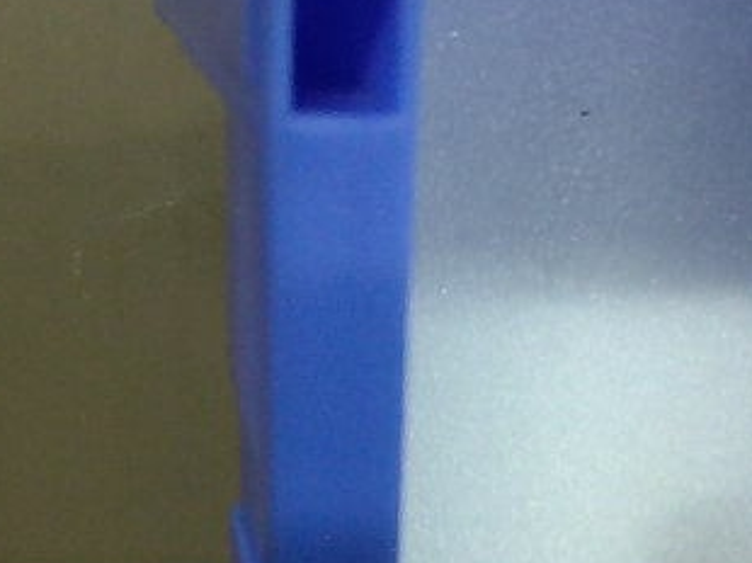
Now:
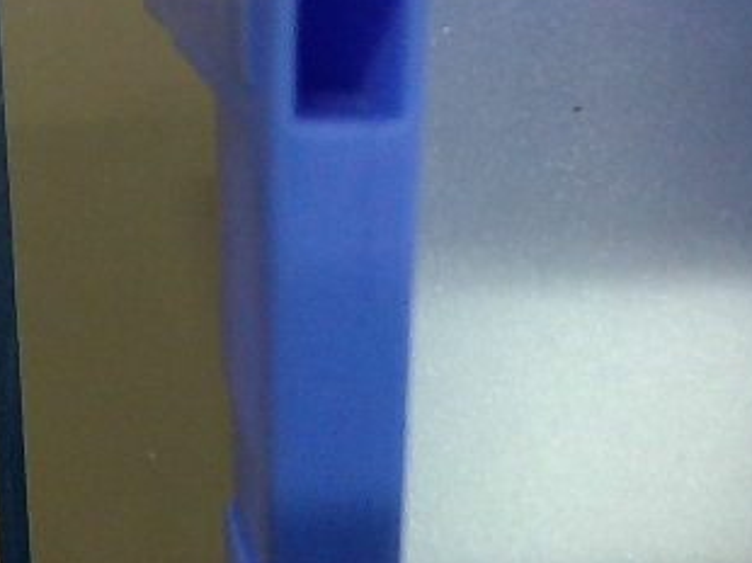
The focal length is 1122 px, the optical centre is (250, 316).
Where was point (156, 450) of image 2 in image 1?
out of view
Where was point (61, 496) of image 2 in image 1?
out of view
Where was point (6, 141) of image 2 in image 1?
out of view
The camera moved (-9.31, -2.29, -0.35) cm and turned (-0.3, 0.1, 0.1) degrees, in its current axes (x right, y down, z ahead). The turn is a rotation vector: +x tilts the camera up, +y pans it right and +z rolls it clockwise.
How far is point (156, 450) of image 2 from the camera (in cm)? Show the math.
Match in image 1: out of view, so can't triangulate
Estimated depth ≈ 34.6 cm
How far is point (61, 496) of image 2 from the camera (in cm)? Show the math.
Match in image 1: out of view, so can't triangulate
Estimated depth ≈ 35.1 cm
